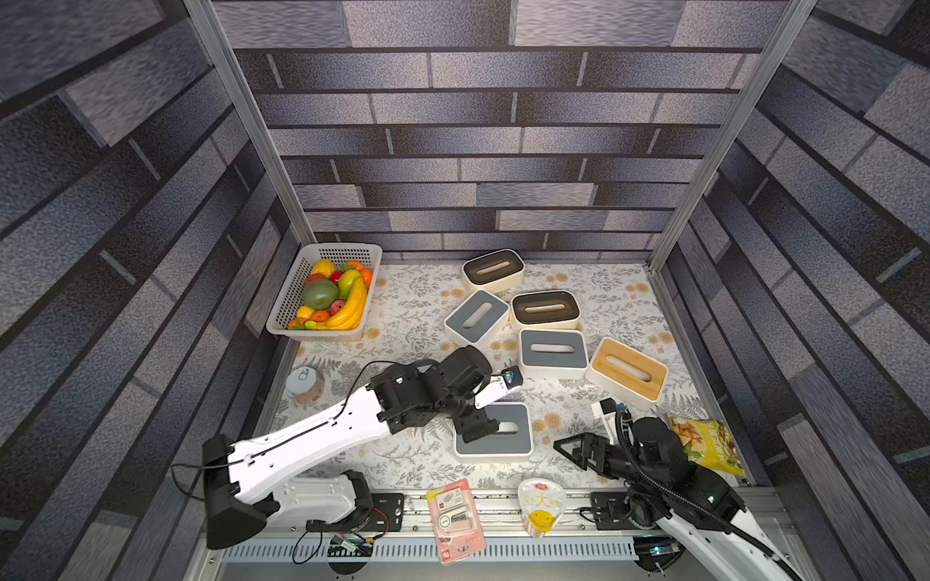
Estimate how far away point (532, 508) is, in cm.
68.0
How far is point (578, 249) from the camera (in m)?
1.248
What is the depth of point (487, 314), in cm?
103.6
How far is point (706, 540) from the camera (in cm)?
60.8
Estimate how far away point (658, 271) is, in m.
1.278
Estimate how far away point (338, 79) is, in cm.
82.4
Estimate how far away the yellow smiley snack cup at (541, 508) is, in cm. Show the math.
Edges: (519, 508), (563, 508)
Actual size ~ 8.3 cm
Size in the image = 563 - 519 = 44 px
Focal length ~ 350 px
Distance from the camera = focal length * actual size / size in the image = 350 * 8.3 / 44 = 66.0 cm
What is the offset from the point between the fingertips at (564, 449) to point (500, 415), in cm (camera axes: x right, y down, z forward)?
-12.8, -4.3, 8.4
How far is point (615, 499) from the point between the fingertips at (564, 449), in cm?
16.7
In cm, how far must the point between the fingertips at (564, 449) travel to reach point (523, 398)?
19.6
